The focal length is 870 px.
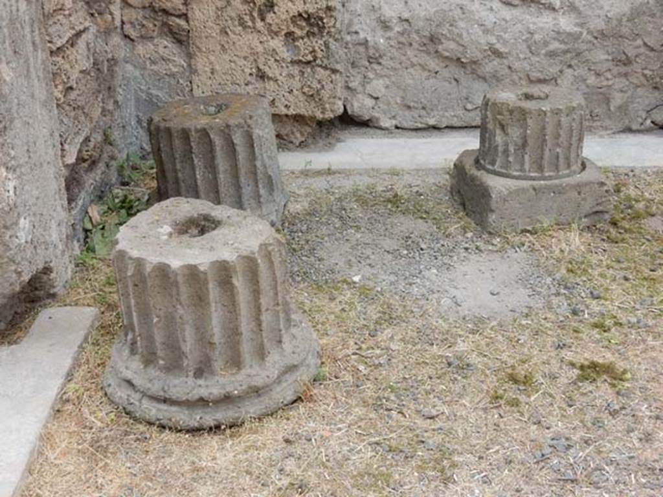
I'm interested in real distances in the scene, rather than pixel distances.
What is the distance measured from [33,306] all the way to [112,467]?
3.27ft

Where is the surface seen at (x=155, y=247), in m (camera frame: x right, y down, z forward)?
(-0.55, 0.00, 2.68)

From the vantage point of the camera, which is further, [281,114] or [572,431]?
[281,114]

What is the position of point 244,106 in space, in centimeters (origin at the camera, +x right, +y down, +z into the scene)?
(-38, -62, 381)

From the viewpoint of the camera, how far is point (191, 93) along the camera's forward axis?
4742mm

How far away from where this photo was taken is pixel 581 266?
3.60m

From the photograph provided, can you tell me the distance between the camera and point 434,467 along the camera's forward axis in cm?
250

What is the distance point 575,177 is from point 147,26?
235 cm

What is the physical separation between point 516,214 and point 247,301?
5.37 ft

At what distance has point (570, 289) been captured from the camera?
344cm

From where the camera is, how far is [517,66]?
191 inches

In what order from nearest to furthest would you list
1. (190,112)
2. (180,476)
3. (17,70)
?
(180,476) < (17,70) < (190,112)

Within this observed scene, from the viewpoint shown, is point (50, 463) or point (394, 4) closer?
point (50, 463)

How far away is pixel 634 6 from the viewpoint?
4707 mm

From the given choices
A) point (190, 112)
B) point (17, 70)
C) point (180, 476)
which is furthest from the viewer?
point (190, 112)

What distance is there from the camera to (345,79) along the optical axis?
4.86 metres

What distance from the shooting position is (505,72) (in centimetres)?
487

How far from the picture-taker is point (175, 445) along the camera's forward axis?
2.62m

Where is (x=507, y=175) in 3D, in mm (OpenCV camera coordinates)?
(793, -330, 3896)

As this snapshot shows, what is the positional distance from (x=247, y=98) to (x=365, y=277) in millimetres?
1032

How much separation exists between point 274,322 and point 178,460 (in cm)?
53

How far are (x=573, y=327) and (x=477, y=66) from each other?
2.14 m

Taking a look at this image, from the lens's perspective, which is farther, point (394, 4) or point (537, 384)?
point (394, 4)
